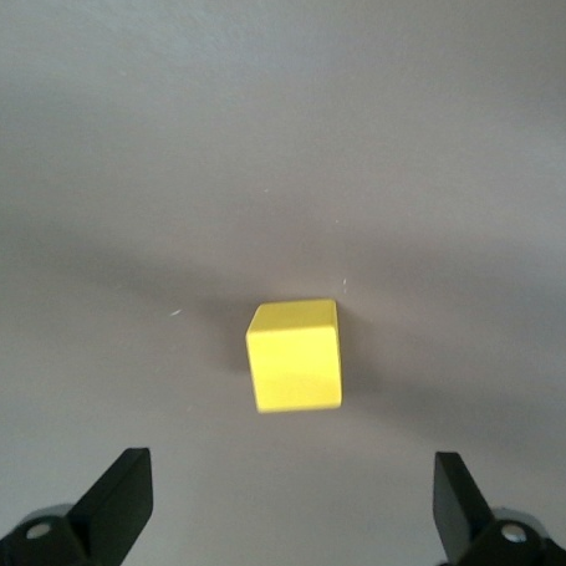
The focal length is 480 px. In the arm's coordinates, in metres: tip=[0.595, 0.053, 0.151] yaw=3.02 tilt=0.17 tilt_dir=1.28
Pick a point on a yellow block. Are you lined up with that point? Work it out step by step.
Yellow block: pixel (294, 356)
Going straight down, the gripper lands at: (312, 344)
Error right in the picture ≈ -0.010 m
Error up in the picture ≈ -0.007 m
Picture right, in the arm's axes = (cos(yaw), sin(yaw)) = (cos(3.02), sin(3.02)) = (-0.993, 0.121)
Picture up, in the arm's axes = (-sin(yaw), cos(yaw)) = (-0.121, -0.993)
Move = error right × picture right + error up × picture up = -0.010 × (-0.993, 0.121) + (-0.007) × (-0.121, -0.993) = (0.011, 0.006) m
New position = tip + move = (0.595, 0.053) + (0.011, 0.006) = (0.606, 0.059) m
Length of the move = √(0.011² + 0.006²) = 0.013 m
Lined up (within 0.02 m)? 0.013 < 0.02, so yes
